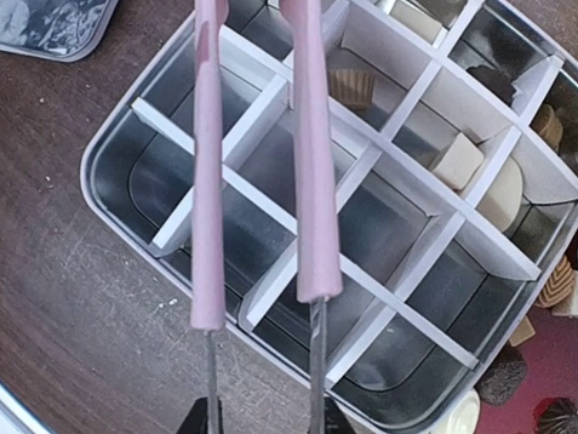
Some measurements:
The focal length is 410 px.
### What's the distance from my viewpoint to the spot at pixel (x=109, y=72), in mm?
208mm

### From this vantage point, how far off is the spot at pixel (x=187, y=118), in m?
0.201m

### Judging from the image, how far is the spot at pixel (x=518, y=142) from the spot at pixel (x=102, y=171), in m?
0.182m

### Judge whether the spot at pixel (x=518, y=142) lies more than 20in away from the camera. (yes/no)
no

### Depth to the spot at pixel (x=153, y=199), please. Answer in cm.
20.4cm

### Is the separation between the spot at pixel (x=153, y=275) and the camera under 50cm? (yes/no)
yes

